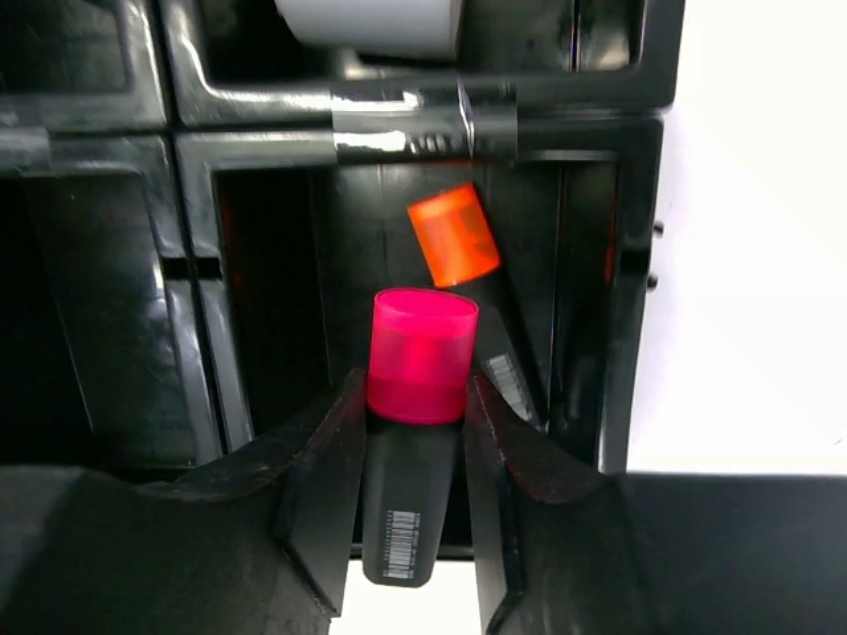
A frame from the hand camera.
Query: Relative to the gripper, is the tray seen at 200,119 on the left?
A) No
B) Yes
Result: B)
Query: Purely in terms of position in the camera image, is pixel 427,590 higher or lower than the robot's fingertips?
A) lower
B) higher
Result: A)
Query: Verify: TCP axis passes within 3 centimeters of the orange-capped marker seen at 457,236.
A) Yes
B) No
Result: A)
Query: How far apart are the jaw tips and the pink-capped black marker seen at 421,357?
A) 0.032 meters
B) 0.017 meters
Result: B)
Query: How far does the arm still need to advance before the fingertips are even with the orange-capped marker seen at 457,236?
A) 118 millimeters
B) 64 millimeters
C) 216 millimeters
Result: B)
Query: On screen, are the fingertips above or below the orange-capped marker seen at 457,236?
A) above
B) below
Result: B)
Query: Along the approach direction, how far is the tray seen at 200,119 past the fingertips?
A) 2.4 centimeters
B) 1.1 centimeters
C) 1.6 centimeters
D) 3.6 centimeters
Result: D)
